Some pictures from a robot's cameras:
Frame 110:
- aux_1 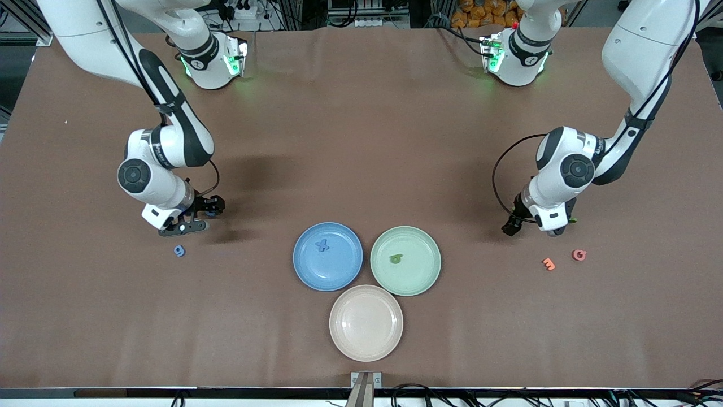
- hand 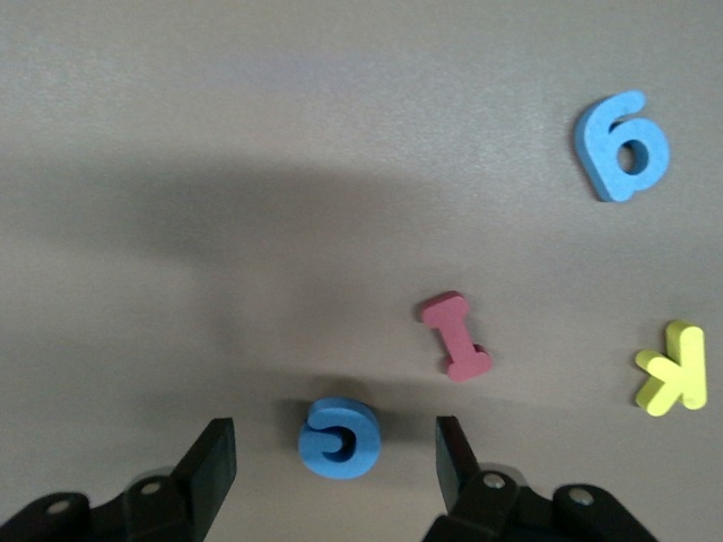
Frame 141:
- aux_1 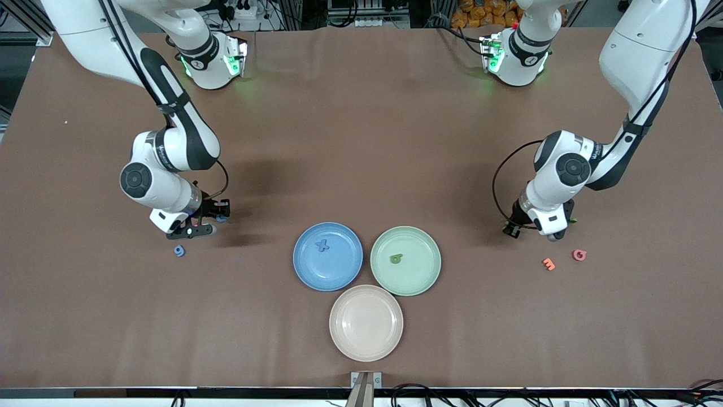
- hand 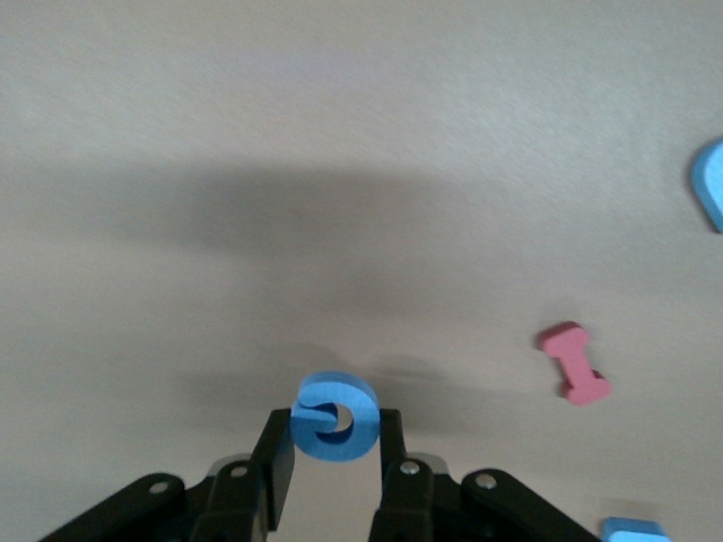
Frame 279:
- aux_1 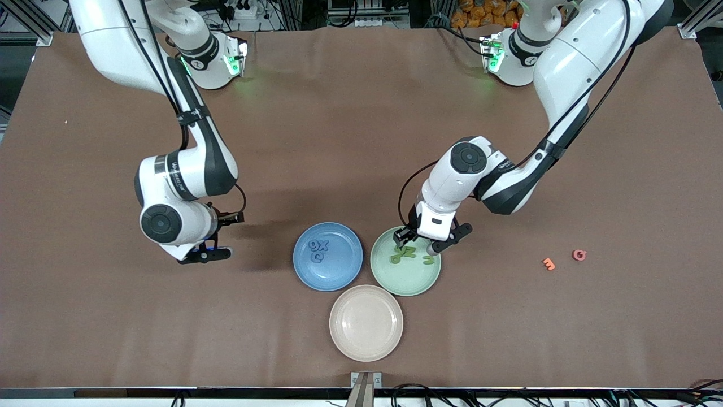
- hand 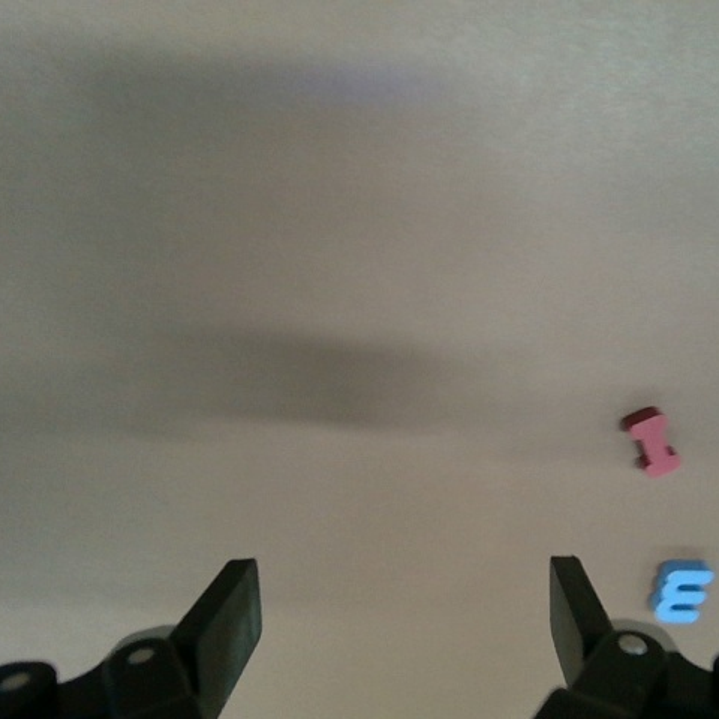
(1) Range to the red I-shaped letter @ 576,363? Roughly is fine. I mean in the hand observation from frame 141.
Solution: Looks like 0.17 m.
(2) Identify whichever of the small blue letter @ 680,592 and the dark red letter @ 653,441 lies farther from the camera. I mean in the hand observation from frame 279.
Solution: The small blue letter is more distant.
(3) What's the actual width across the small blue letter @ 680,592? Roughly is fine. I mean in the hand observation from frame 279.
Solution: I'd estimate 0.03 m.
